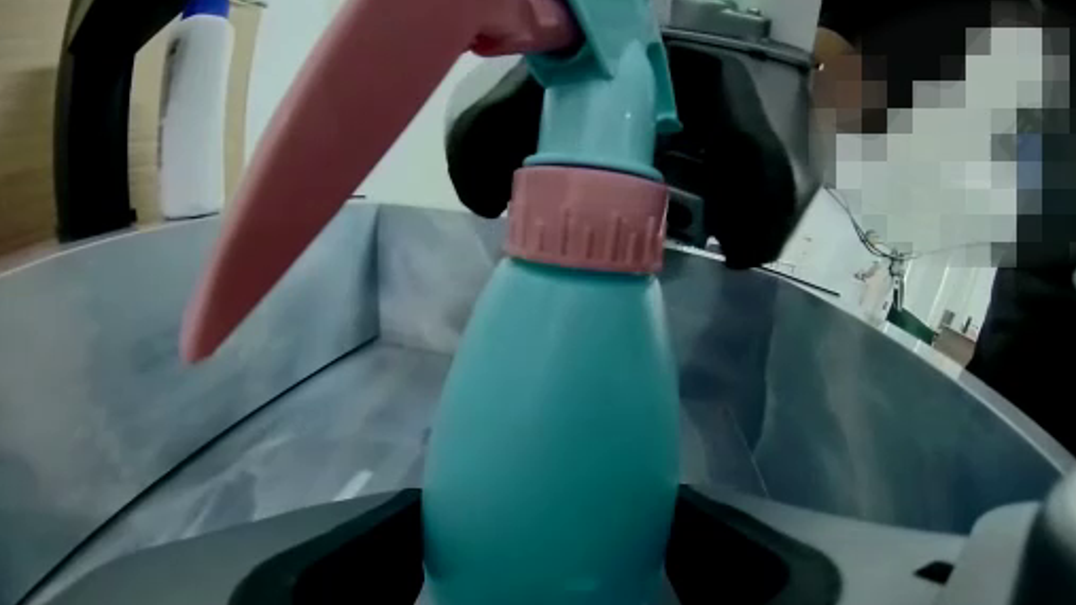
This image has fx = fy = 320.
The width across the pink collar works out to 18 mm.
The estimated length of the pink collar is 30 mm.
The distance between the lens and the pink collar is 55 mm.
